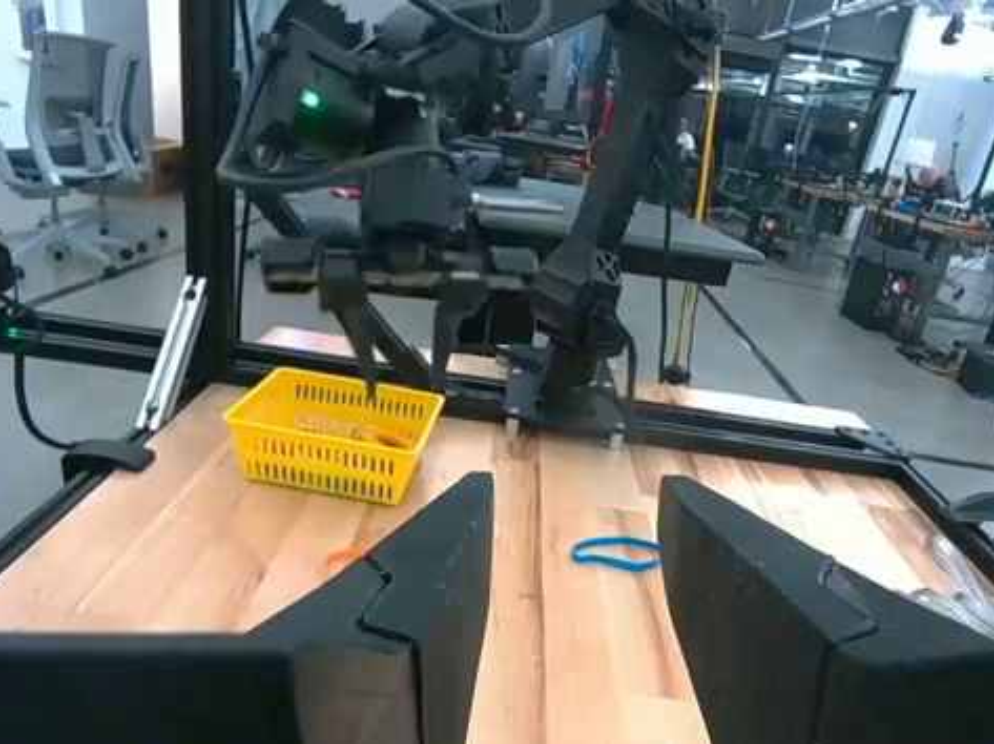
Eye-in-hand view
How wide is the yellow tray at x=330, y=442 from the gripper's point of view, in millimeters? approx. 167 mm
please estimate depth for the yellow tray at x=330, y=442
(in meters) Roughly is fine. approx. 0.51 m
